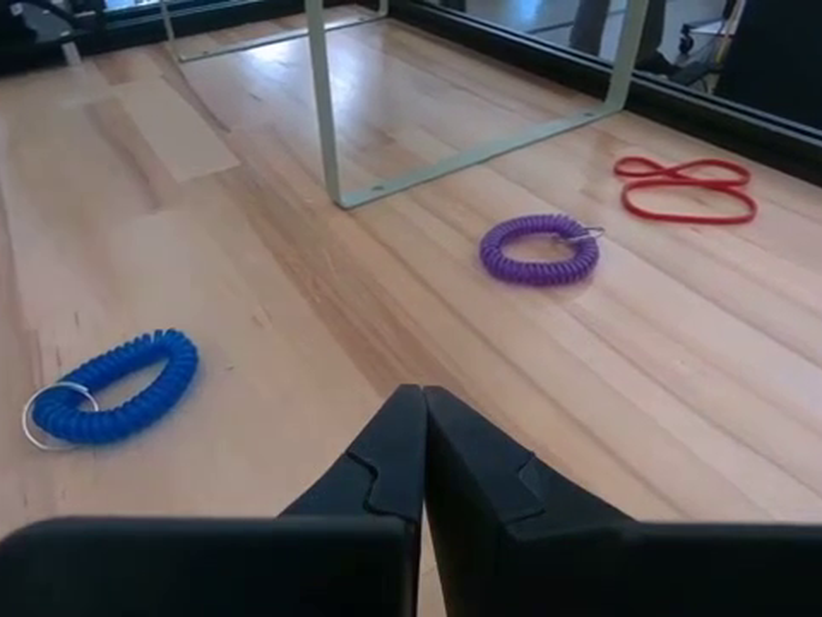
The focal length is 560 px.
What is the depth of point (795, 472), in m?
0.173
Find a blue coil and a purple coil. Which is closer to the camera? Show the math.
Blue coil: pixel (91, 429), depth ≈ 18.8 cm
Purple coil: pixel (528, 273), depth ≈ 24.6 cm
Compare the depths: 18.8 < 24.6
Closer to the camera: blue coil
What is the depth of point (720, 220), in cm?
27.6
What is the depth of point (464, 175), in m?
0.324
